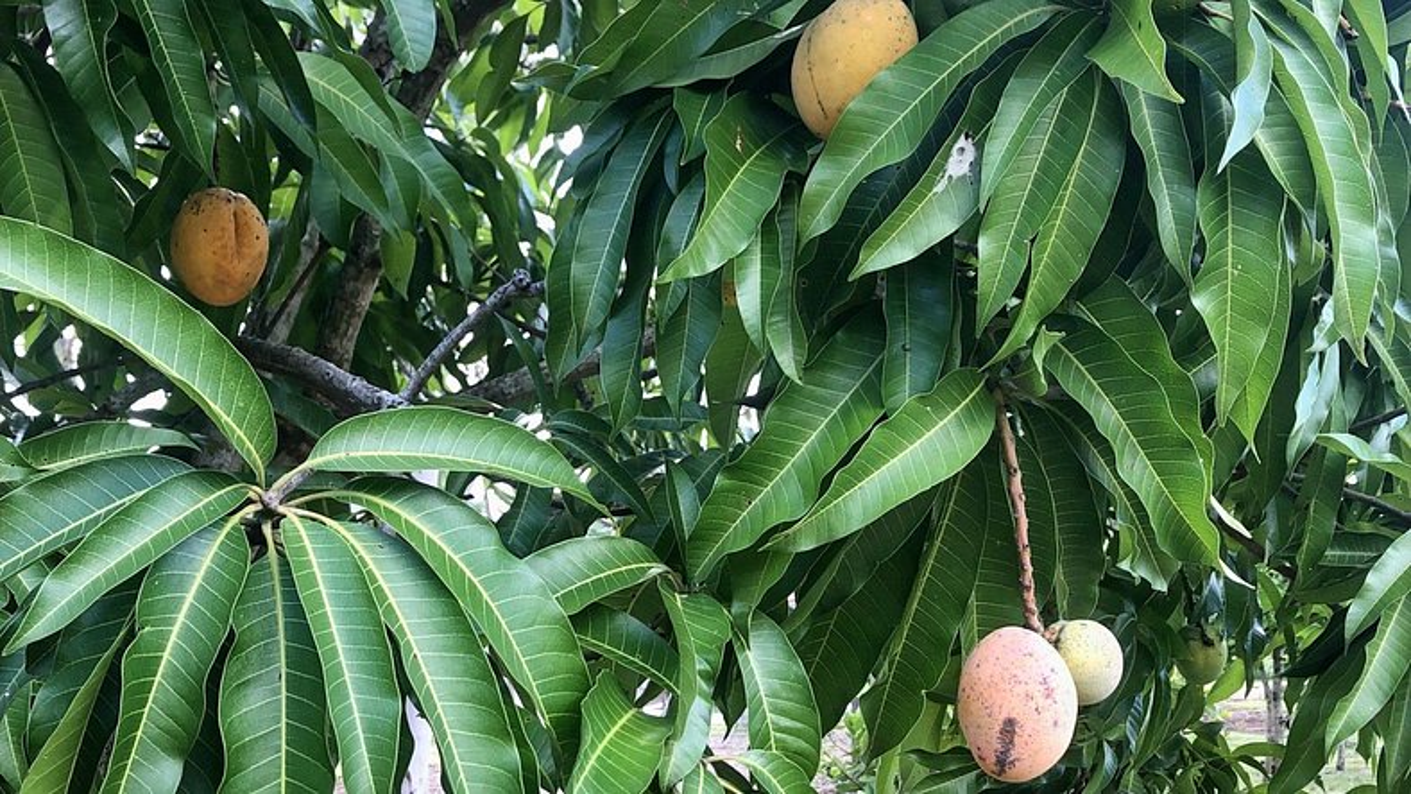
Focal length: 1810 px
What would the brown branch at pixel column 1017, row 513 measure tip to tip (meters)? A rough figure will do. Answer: My estimate is 0.16 meters.
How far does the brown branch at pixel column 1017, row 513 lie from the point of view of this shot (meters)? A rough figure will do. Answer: That's 1.14 meters.
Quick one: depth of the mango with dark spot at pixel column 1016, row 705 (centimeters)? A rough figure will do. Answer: Somewhere near 112 centimeters.
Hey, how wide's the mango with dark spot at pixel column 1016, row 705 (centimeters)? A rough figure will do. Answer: Roughly 7 centimeters.
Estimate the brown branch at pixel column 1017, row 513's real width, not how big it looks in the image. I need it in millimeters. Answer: The brown branch at pixel column 1017, row 513: about 8 millimeters.
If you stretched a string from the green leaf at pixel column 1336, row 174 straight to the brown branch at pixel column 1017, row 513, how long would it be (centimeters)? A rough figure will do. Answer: Around 28 centimeters, point to point.
